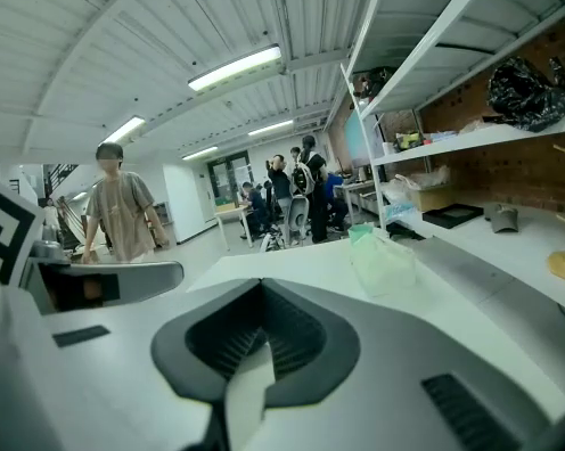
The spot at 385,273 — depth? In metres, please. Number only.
0.282
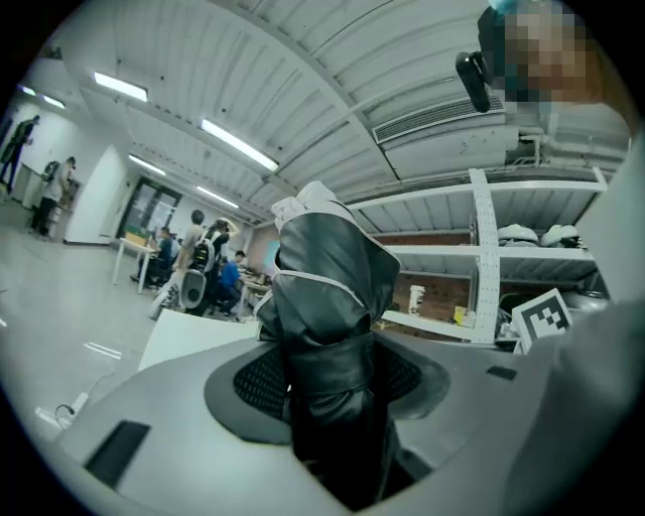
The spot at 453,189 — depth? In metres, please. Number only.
0.740
